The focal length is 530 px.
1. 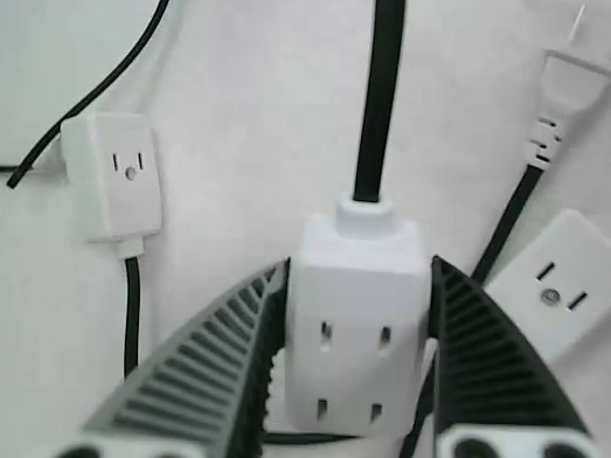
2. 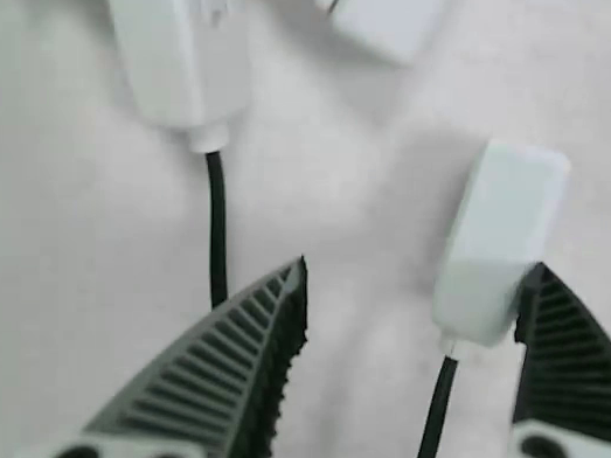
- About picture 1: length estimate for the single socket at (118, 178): 45 mm
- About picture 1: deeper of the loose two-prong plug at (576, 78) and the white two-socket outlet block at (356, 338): the loose two-prong plug
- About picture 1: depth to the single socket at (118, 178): 185 mm
